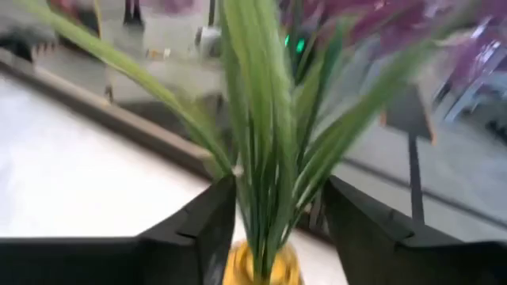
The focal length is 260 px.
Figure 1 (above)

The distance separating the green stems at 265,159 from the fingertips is 1.7 cm.
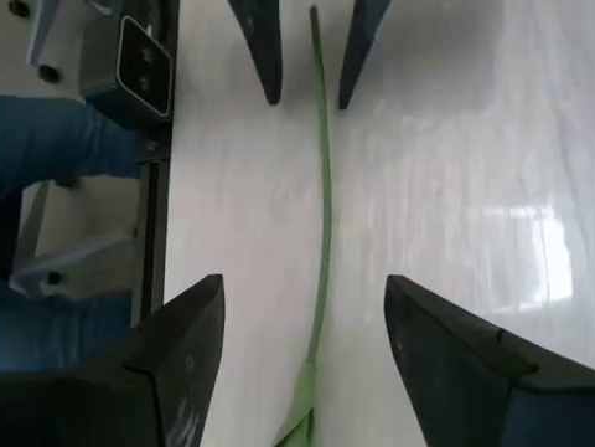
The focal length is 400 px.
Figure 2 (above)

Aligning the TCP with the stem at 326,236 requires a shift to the right.
